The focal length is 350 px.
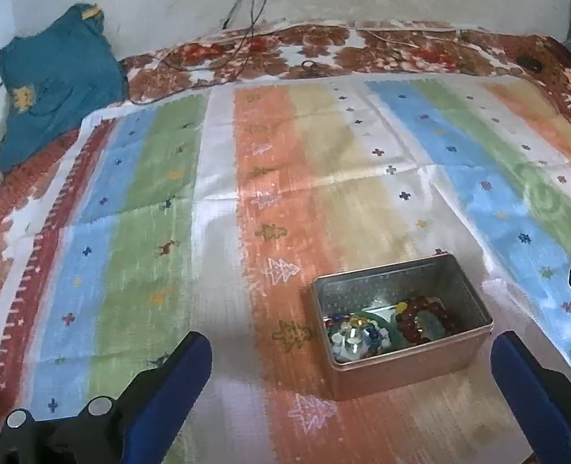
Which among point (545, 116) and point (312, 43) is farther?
point (312, 43)

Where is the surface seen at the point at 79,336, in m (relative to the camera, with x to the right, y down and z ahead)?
(-0.246, 0.116, 0.341)

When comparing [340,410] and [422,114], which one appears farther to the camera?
[422,114]

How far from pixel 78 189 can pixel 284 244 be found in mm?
424

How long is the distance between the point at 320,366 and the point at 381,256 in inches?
6.20

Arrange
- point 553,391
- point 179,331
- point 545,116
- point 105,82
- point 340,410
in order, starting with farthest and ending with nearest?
point 105,82 > point 545,116 > point 179,331 > point 340,410 > point 553,391

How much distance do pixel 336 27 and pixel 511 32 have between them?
71.1 centimetres

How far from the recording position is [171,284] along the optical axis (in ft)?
1.278

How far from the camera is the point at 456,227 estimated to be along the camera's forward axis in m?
0.414

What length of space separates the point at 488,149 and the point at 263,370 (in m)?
0.544

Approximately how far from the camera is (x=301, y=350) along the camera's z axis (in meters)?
0.319

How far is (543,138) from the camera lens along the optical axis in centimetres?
58.8

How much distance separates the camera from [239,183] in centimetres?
52.0

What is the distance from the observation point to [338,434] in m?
0.253

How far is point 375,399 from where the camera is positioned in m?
0.274

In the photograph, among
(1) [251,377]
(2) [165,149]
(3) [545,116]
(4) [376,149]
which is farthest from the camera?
(3) [545,116]

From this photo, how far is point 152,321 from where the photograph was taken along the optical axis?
0.353 metres

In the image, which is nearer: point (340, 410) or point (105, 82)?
point (340, 410)

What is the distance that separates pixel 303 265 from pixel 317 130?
311mm

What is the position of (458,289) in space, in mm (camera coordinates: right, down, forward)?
(162, 55, 295)

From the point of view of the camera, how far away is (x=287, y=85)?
0.779 m

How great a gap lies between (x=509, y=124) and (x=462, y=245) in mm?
453

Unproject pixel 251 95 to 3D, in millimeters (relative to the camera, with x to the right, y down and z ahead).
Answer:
(-85, -308, 746)
